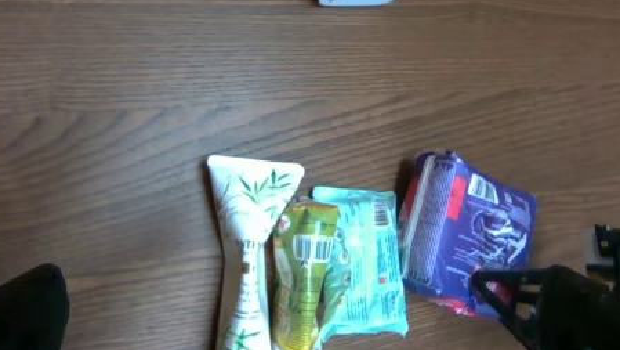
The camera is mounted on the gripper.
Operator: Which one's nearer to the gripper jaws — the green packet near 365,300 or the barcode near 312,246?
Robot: The barcode
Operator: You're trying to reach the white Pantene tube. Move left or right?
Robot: Left
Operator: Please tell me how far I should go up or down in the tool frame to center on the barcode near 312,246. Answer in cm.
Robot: Down 15.8 cm
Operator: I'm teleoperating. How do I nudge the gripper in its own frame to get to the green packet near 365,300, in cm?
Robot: Right 5.9 cm / down 21.7 cm / forward 20.1 cm
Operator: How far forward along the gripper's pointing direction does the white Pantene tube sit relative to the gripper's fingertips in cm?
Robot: 23.8 cm
